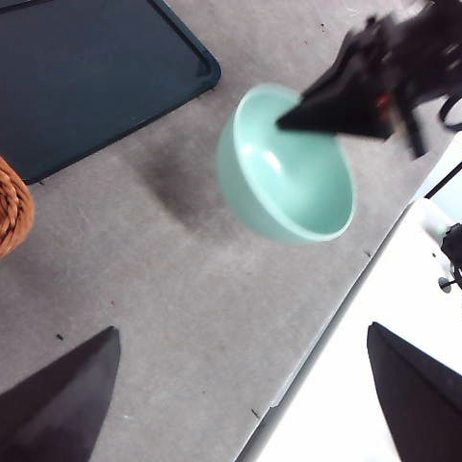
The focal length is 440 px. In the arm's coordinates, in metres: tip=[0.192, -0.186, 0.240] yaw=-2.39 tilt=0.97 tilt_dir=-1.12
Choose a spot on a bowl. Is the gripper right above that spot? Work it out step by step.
Bowl: pixel (291, 177)
Where the gripper would land: (118, 434)
Error right in the image ≈ 0.113 m
Error up in the image ≈ 0.208 m
Image right, in the arm's axes = (cos(yaw), sin(yaw)) = (cos(-2.39), sin(-2.39)) = (-0.731, -0.683)
Image up, in the arm's axes = (-sin(yaw), cos(yaw)) = (0.683, -0.731)
Move = error right * image right + error up * image up = 0.113 * (-0.731, -0.683) + 0.208 * (0.683, -0.731) = (0.059, -0.229) m
Goal = tip + move = (0.192, -0.186) + (0.059, -0.229) = (0.251, -0.415) m
Distance to move = sqrt(0.059^2 + (-0.229)^2) = 0.236 m
Lined up (within 0.02 m)? 0.236 >= 0.02, so no
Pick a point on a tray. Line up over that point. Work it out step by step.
Tray: pixel (56, 78)
Where the gripper would land: (118, 434)
Error right in the image ≈ -0.099 m
Error up in the image ≈ 0.280 m
Image right, in the arm's axes = (cos(yaw), sin(yaw)) = (cos(-2.39), sin(-2.39)) = (-0.731, -0.683)
Image up, in the arm's axes = (-sin(yaw), cos(yaw)) = (0.683, -0.731)
Move = error right * image right + error up * image up = -0.099 * (-0.731, -0.683) + 0.280 * (0.683, -0.731) = (0.264, -0.137) m
Goal = tip + move = (0.192, -0.186) + (0.264, -0.137) = (0.456, -0.323) m
Distance to move = sqrt(0.264^2 + (-0.137)^2) = 0.297 m
Already lined up (within 0.02 m)? 0.297 >= 0.02, so no
